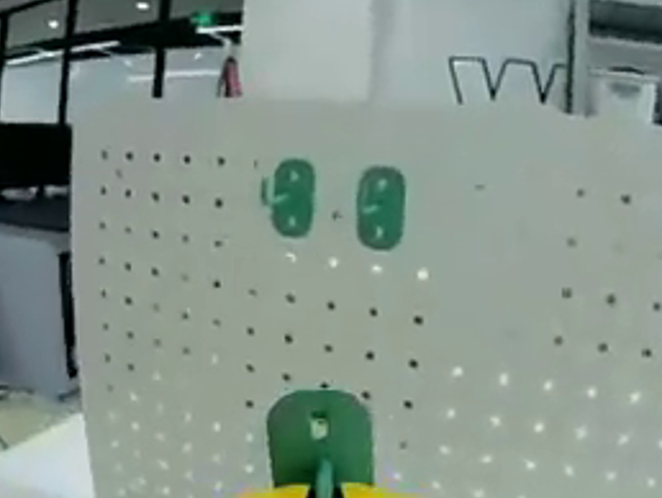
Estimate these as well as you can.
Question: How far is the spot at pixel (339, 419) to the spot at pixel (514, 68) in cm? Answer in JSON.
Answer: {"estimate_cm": 267.7}

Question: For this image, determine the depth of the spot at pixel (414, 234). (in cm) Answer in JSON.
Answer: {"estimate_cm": 28.8}

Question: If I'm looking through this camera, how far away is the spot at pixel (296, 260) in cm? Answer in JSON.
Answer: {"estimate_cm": 31.7}

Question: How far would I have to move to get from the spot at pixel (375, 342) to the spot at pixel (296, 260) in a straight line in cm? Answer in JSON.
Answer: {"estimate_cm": 6.6}

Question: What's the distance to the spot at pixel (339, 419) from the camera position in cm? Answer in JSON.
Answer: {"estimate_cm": 12.5}

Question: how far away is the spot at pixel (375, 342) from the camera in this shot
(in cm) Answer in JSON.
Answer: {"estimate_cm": 30.6}

